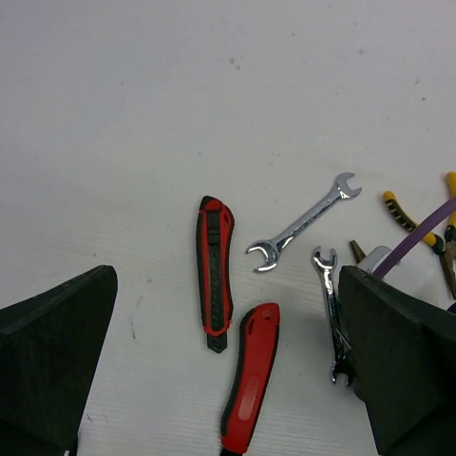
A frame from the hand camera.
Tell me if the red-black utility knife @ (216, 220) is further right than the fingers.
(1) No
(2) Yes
1
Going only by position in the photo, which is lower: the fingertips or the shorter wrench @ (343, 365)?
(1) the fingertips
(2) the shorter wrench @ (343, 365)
2
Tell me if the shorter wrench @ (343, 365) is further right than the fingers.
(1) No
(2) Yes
2
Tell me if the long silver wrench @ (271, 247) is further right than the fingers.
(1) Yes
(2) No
1
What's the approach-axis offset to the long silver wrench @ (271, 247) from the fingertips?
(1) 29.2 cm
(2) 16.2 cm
2
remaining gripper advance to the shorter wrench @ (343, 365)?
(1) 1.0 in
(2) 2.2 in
2
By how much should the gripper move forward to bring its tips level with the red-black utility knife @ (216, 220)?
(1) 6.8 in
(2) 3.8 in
1
